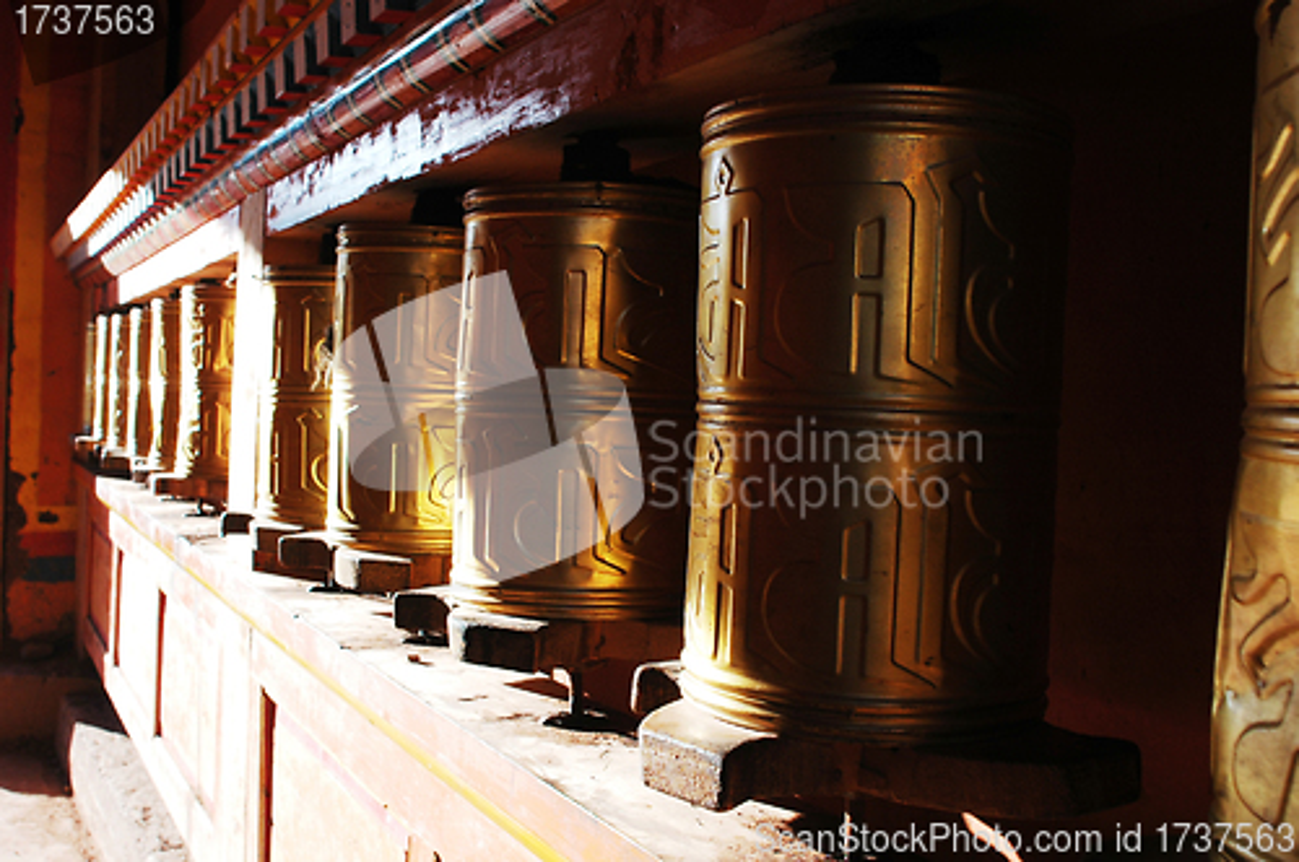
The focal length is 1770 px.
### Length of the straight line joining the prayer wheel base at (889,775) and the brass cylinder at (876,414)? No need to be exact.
Just about 1 foot.

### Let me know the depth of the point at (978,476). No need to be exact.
It's about 5 feet away.

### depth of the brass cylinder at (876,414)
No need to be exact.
Its depth is about 5 feet.

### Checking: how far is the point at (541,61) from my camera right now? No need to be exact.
Estimated at 7 feet.

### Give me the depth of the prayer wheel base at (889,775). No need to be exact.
Its depth is about 5 feet.

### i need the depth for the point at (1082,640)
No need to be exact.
It's roughly 6 feet from the lens.

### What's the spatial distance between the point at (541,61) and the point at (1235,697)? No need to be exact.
Around 4 feet, point to point.

